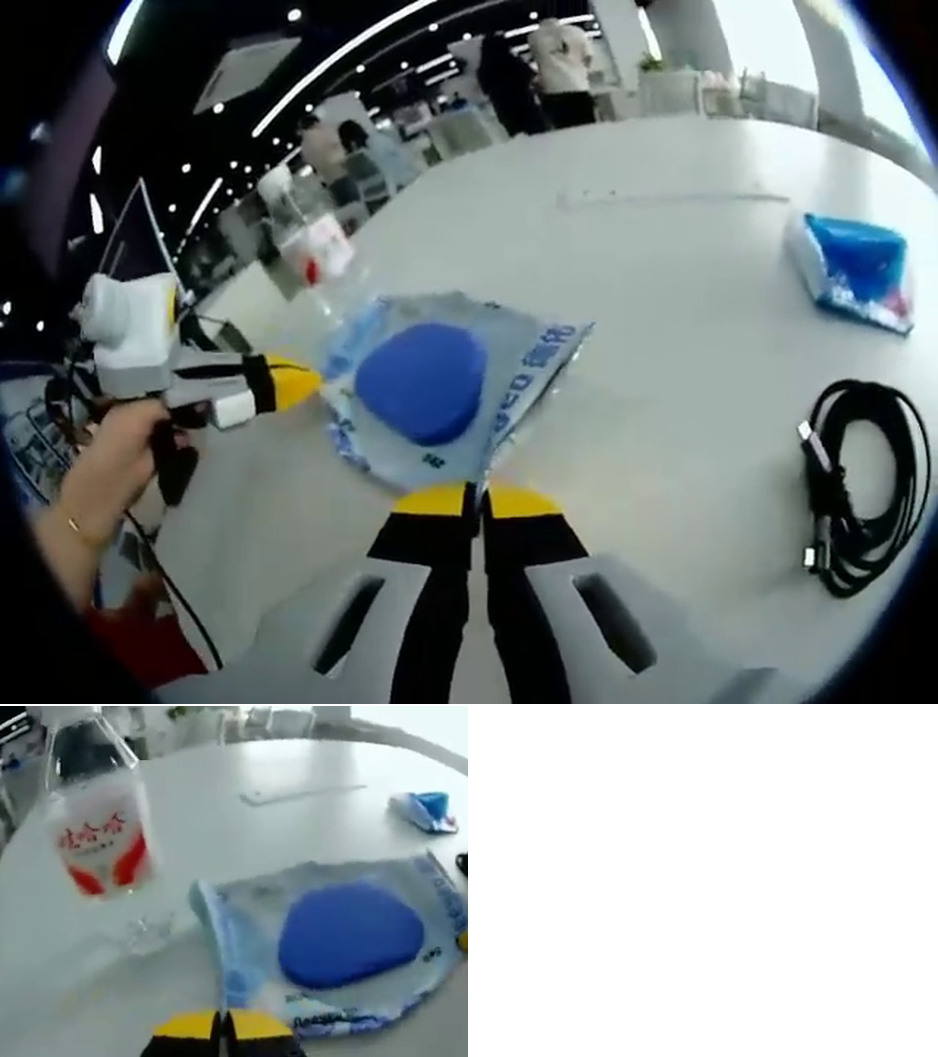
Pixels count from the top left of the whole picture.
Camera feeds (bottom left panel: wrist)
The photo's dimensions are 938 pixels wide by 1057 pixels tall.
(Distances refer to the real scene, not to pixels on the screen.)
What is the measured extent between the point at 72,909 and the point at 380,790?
0.56 m

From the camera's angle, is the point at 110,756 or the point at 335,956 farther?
the point at 335,956

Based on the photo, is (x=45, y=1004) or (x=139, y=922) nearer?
(x=45, y=1004)

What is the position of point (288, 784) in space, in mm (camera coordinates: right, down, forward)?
(101, -182, 434)

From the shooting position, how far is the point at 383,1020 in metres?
0.11

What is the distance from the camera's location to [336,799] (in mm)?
376

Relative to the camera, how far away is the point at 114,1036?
0.12m

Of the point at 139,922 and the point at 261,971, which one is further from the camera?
the point at 139,922

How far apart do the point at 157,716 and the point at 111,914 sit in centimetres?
568.9

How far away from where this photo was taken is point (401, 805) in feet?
1.07

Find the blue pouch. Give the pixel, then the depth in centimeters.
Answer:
[342, 937], 14.3 centimeters

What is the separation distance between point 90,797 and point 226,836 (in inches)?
7.84

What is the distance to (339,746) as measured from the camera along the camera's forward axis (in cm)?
90.3

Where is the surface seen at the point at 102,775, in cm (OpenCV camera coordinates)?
(-5.8, -5.0, 9.5)

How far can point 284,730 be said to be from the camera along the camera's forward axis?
2222 millimetres

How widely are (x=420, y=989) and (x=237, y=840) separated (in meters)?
0.23

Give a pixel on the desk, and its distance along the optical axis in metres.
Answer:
(46,1017), 0.118 metres

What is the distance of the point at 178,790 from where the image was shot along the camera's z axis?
43.7cm

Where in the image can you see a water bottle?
(96, 828)

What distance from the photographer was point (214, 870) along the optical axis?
23.4 cm
